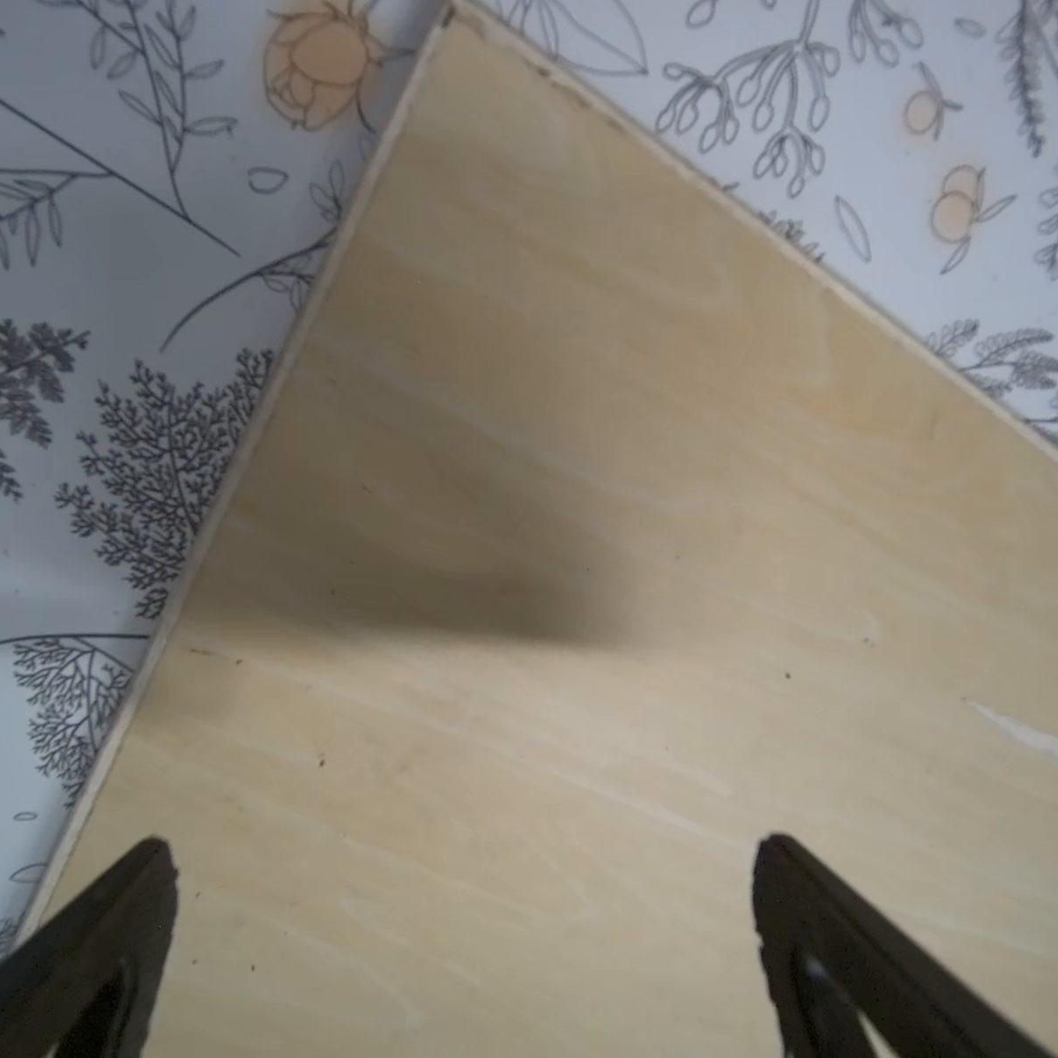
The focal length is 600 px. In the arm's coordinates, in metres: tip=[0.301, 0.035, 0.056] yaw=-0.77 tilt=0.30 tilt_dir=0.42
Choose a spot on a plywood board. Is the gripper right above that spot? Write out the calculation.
Plywood board: at (645, 582)
Spot straight below the gripper: (436, 724)
Gap right in the picture ≈ 0.048 m
Gap up in the picture ≈ 0.030 m
Picture right, in the arm's axes = (cos(yaw), sin(yaw)) = (cos(-0.77), sin(-0.77)) = (0.718, -0.696)
Picture up, in the arm's axes = (-sin(yaw), cos(yaw)) = (0.696, 0.718)
Move = gap right × picture right + gap up × picture up = 0.048 × (0.718, -0.696) + 0.030 × (0.696, 0.718) = (0.055, -0.012) m
New position = tip + move = (0.301, 0.035) + (0.055, -0.012) = (0.356, 0.023) m
Distance to move = √(0.055² + (-0.012)²) = 0.056 m
Lined up (within 0.02 m)? 0.056 ≥ 0.02, so no
